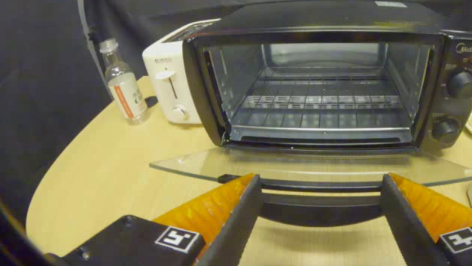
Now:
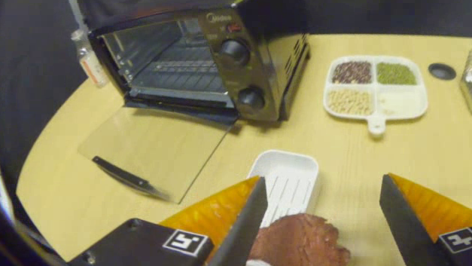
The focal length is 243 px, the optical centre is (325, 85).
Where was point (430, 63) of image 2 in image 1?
out of view
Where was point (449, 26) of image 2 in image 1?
out of view
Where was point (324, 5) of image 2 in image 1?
hidden
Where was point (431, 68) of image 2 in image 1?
out of view
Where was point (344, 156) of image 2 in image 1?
out of view
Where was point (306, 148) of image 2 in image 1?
out of view
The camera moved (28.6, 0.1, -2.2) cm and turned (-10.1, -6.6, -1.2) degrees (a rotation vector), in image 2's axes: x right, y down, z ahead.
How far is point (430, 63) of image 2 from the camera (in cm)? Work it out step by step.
In image 1: out of view, so can't triangulate
Depth: about 42.3 cm
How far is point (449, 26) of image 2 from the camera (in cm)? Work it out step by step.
In image 1: out of view, so can't triangulate
Depth: about 59.7 cm
